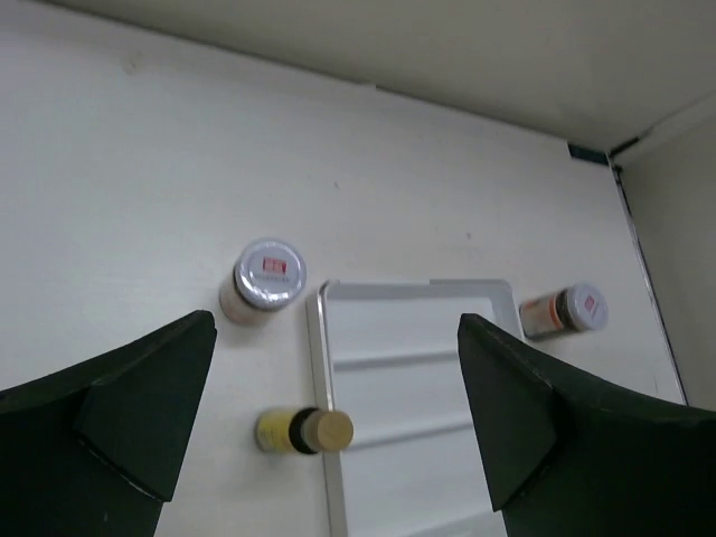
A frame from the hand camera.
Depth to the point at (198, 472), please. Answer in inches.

15.4 inches

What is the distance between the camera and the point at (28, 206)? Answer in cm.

39.8 centimetres

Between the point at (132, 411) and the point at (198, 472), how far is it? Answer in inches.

13.4 inches

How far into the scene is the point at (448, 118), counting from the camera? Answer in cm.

67.9 centimetres

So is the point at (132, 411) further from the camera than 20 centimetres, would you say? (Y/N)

N

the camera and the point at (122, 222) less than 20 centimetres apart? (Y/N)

N

